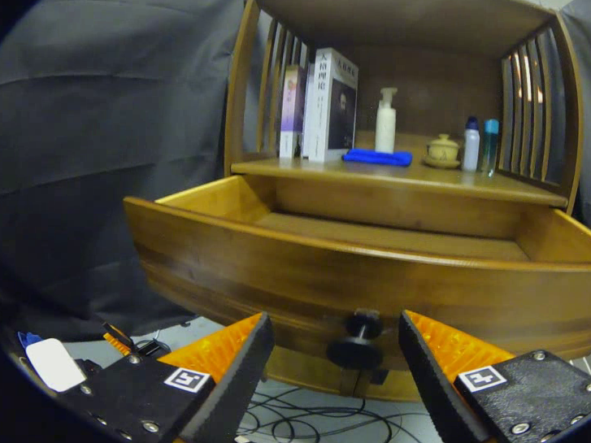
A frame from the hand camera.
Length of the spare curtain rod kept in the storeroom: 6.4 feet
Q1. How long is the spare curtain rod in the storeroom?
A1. 6.4 feet

Q2. From the camera's point of view, is the small lidded cup at pixel (443,149) or the spot at (221,208) farther away?
A2. the small lidded cup at pixel (443,149)

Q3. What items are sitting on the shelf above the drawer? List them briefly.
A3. Books, pump bottle, blue cloth, lidded cup, two small bottles

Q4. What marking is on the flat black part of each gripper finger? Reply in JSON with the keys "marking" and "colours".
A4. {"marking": "square printed tag", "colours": ["black", "white"]}

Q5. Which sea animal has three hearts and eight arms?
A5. An octopus

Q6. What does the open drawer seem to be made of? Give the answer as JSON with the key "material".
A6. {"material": "wood"}

